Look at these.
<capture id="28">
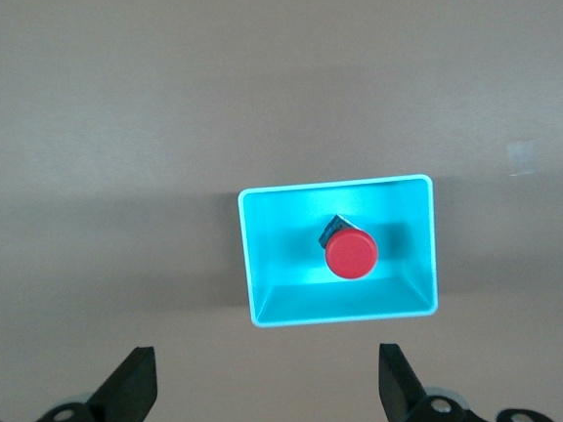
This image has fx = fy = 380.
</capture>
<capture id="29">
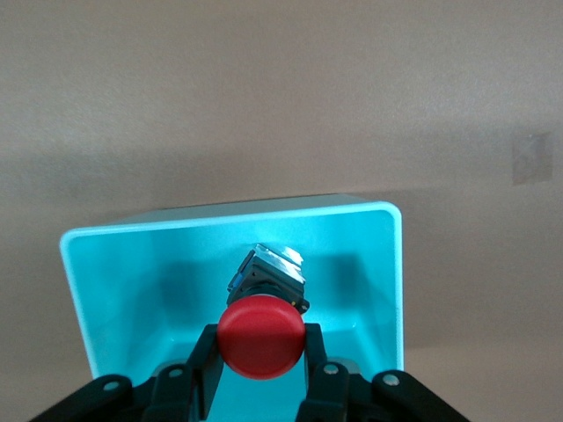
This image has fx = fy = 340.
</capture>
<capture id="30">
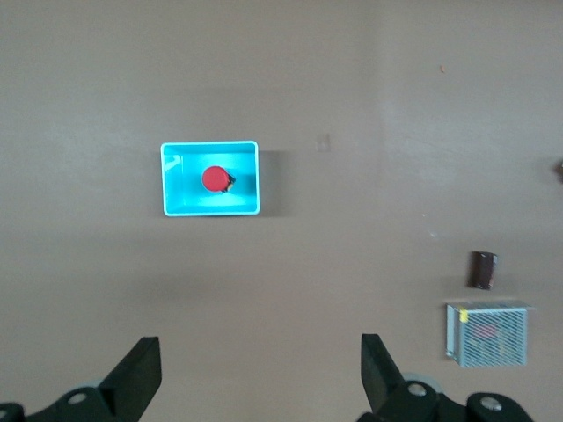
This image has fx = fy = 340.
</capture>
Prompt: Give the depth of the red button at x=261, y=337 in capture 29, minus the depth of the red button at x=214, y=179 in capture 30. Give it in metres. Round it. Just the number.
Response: -0.36

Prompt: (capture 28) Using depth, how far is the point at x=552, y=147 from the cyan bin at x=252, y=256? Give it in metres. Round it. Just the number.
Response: 0.28

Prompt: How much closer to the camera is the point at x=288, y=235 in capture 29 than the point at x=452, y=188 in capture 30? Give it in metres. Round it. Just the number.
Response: 0.35

